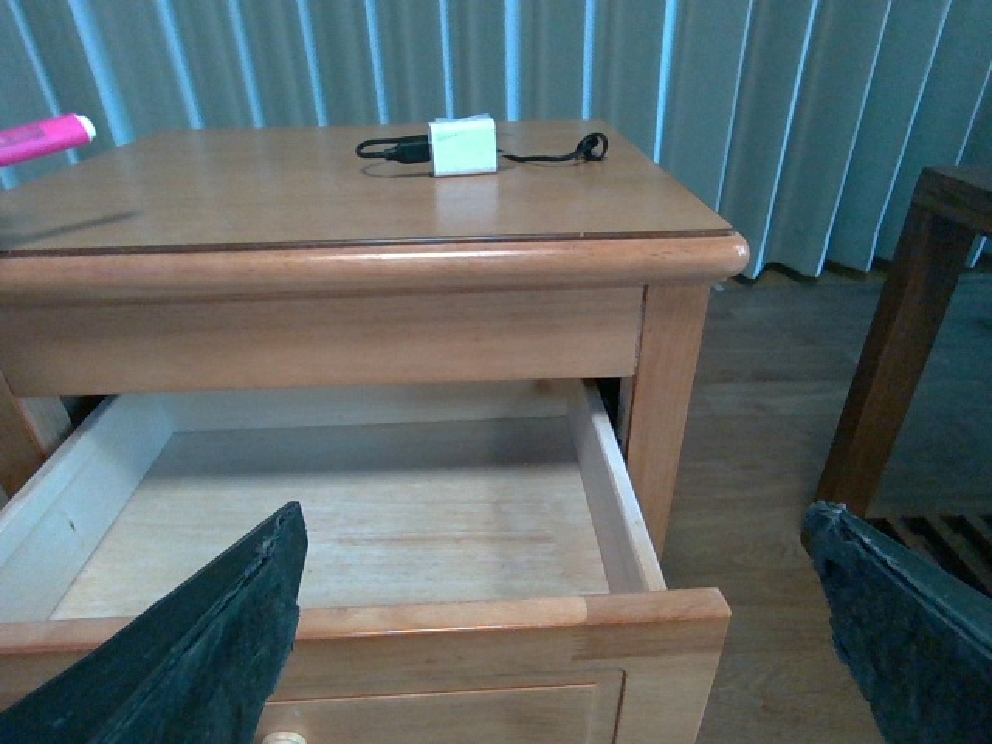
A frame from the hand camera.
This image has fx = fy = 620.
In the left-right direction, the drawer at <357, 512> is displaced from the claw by 107 mm to the left.
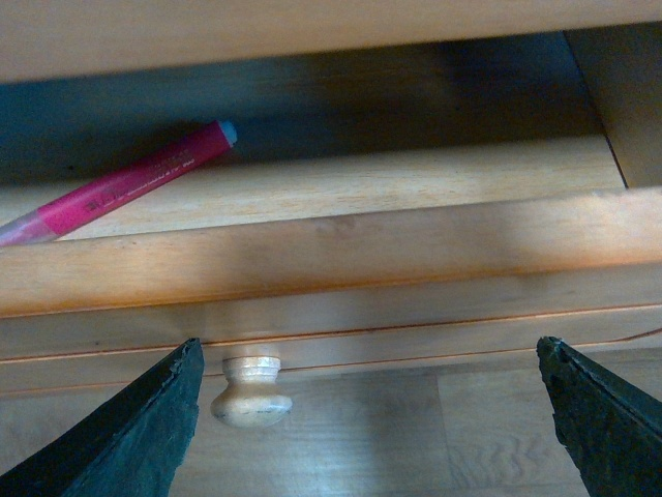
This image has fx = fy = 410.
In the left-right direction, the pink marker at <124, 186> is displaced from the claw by 104 mm to the left.
